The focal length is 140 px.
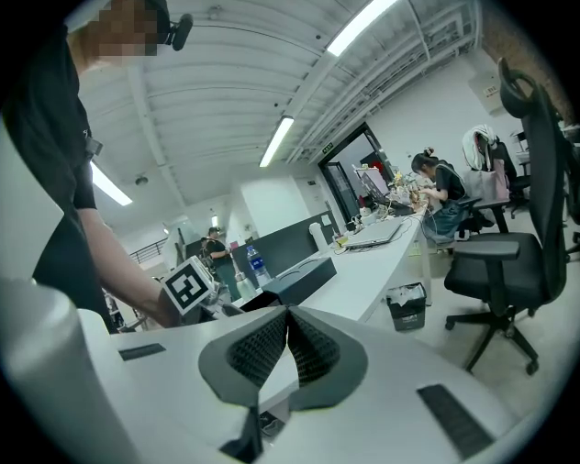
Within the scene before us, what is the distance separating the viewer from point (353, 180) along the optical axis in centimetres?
378.2

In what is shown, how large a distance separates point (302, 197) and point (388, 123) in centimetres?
269.6

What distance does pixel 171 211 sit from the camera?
2827 millimetres

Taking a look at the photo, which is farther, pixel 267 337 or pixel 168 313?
pixel 168 313

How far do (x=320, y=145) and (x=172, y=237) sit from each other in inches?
184.01

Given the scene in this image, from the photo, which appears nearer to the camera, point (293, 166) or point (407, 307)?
point (407, 307)

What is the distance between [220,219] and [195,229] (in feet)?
2.399

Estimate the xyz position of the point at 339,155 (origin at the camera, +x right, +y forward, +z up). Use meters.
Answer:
(1.480, 3.788, 2.321)

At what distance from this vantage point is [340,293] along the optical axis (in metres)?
0.353

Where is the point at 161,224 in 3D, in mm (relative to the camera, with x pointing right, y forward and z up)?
(-3311, 2805, 226)

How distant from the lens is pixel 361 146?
3115 millimetres

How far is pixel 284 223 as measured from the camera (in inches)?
119.74

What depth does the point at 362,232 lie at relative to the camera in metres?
0.789

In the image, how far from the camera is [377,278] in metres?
0.337

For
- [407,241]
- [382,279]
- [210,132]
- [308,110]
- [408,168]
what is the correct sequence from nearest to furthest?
[382,279] < [407,241] < [210,132] < [308,110] < [408,168]

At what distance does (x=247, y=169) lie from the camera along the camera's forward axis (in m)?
2.916

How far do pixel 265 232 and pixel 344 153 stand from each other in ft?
10.517

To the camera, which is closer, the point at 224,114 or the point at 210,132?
the point at 224,114

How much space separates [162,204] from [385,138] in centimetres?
536.1

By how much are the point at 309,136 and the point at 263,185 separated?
1497mm

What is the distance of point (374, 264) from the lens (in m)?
0.419

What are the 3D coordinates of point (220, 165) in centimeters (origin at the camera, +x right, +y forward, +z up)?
(-142.8, 255.4, 138.7)

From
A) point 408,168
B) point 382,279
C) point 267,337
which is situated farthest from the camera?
point 408,168
